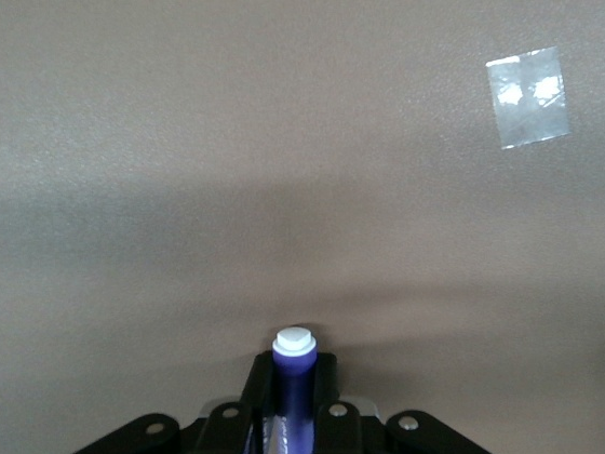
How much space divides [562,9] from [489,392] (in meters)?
0.14

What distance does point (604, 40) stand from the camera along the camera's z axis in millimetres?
131

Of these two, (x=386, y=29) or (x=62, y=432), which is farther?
(x=62, y=432)

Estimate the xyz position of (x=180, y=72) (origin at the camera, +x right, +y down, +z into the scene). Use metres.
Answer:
(-0.041, -0.053, 0.144)

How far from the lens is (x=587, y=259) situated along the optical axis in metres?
0.14

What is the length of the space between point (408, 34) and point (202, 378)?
0.471 feet

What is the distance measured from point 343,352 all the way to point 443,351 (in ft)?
0.12

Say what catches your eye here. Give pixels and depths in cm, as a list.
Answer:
- purple pen (294, 362): 14.4 cm

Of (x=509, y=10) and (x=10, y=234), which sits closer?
(x=509, y=10)

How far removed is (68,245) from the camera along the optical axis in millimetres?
156

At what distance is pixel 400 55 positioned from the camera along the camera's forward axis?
13.7cm

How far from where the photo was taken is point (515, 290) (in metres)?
0.15

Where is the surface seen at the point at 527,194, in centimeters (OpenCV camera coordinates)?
(7.8, -1.1, 14.1)

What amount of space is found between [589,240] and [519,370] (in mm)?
53

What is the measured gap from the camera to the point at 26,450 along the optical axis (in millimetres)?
170

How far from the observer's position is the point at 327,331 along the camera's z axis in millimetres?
154

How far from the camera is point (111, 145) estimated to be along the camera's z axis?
14.9cm
